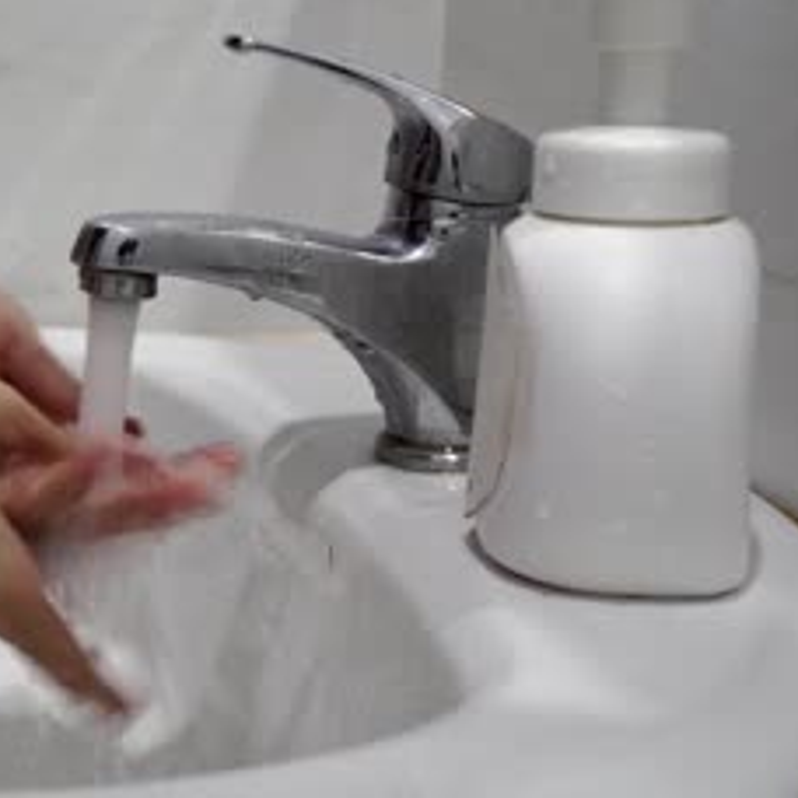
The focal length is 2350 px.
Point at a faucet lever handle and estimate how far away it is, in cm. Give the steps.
Pixel: (432, 138)
Edge pixels: (229, 36), (526, 194)
Apparent size = √((526 − 229)² + (194 − 36)²) = 336 px
Physical size ≈ 8.5 cm
Depth = focal length × physical size / apparent size = 2350 × 8.5 / 336 = 59.4 cm
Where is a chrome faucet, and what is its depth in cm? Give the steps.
Pixel: (365, 274)
Edge pixels: (78, 239), (484, 271)
Apparent size = √((484 − 78)² + (271 − 239)²) = 407 px
Physical size ≈ 10.4 cm
Depth = focal length × physical size / apparent size = 2350 × 10.4 / 407 = 60.0 cm
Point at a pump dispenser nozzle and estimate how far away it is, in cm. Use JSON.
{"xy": [642, 1], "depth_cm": 51.4}
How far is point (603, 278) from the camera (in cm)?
50.8
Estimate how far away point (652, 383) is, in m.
0.507
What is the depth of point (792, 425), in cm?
58.3
